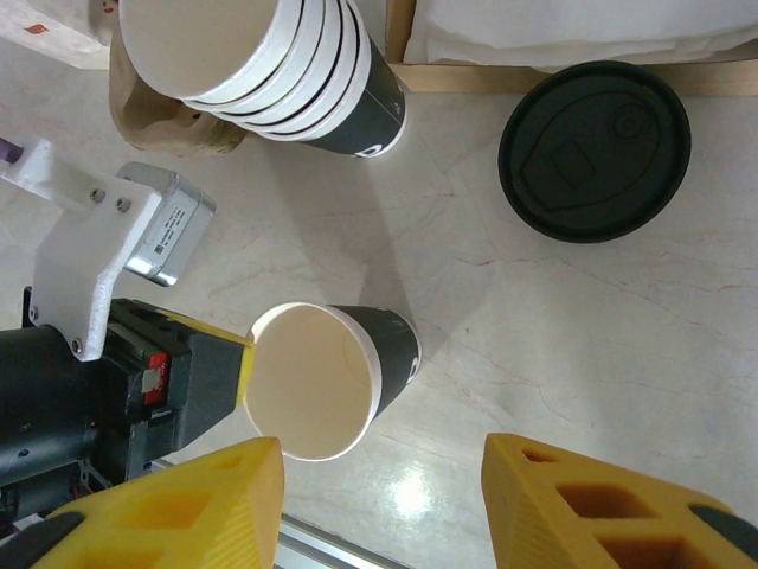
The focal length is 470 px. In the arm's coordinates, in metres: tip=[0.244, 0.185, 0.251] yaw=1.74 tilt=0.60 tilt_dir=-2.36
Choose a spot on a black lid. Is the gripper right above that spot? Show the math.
Black lid: at (593, 159)
Going straight down, the gripper lands at: (510, 344)
Offset right in the picture ≈ 0.050 m
Offset up in the picture ≈ 0.098 m
Picture right, in the arm's axes = (cos(yaw), sin(yaw)) = (cos(1.74), sin(1.74)) = (-0.168, 0.986)
Picture up, in the arm's axes = (-sin(yaw), cos(yaw)) = (-0.986, -0.168)
Move = offset right × picture right + offset up × picture up = 0.050 × (-0.168, 0.986) + 0.098 × (-0.986, -0.168) = (-0.105, 0.033) m
Target = tip + move = (0.244, 0.185) + (-0.105, 0.033) = (0.139, 0.218) m
Distance to move = √((-0.105)² + 0.033²) = 0.110 m
Lined up (within 0.02 m)? 0.110 ≥ 0.02, so no
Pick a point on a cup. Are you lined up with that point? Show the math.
Cup: at (333, 366)
Going straight down, the gripper lands at: (510, 344)
Offset right in the picture ≈ -0.089 m
Offset up in the picture ≈ -0.006 m
Picture right, in the arm's axes = (cos(yaw), sin(yaw)) = (cos(1.74), sin(1.74)) = (-0.168, 0.986)
Picture up, in the arm's axes = (-sin(yaw), cos(yaw)) = (-0.986, -0.168)
Move = offset right × picture right + offset up × picture up = -0.089 × (-0.168, 0.986) + (-0.006) × (-0.986, -0.168) = (0.021, -0.087) m
Target = tip + move = (0.244, 0.185) + (0.021, -0.087) = (0.265, 0.098) m
Distance to move = √(0.021² + (-0.087)²) = 0.089 m
Lined up (within 0.02 m)? 0.089 ≥ 0.02, so no
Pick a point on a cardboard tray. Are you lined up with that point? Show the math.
Cardboard tray: at (727, 77)
Going straight down, the gripper lands at: (510, 344)
Offset right in the picture ≈ 0.116 m
Offset up in the picture ≈ 0.144 m
Picture right, in the arm's axes = (cos(yaw), sin(yaw)) = (cos(1.74), sin(1.74)) = (-0.168, 0.986)
Picture up, in the arm's axes = (-sin(yaw), cos(yaw)) = (-0.986, -0.168)
Move = offset right × picture right + offset up × picture up = 0.116 × (-0.168, 0.986) + 0.144 × (-0.986, -0.168) = (-0.161, 0.090) m
Target = tip + move = (0.244, 0.185) + (-0.161, 0.090) = (0.083, 0.275) m
Distance to move = √((-0.161)² + 0.090²) = 0.184 m
Lined up (within 0.02 m)? 0.184 ≥ 0.02, so no
